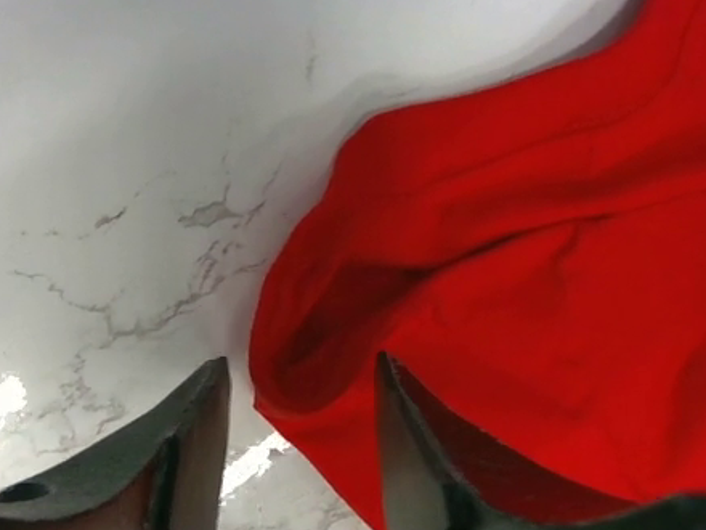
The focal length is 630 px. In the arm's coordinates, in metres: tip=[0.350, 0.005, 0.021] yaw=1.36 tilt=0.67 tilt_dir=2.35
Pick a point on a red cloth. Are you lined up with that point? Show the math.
Red cloth: pixel (573, 241)
Where the gripper would land if lowered straight down: (286, 362)
Gap right in the picture ~ 0.086 m
Gap up in the picture ~ 0.023 m
Picture right, in the arm's axes = (cos(yaw), sin(yaw)) = (cos(1.36), sin(1.36)) = (0.209, 0.978)
Picture up, in the arm's axes = (-sin(yaw), cos(yaw)) = (-0.978, 0.209)
Move = gap right * picture right + gap up * picture up = 0.086 * (0.209, 0.978) + 0.023 * (-0.978, 0.209) = (-0.005, 0.089) m
Target = tip + move = (0.350, 0.005) + (-0.005, 0.089) = (0.345, 0.094) m
Distance to move = sqrt((-0.005)**2 + 0.089**2) = 0.089 m
Lined up (within 0.02 m)? 0.089 >= 0.02, so no
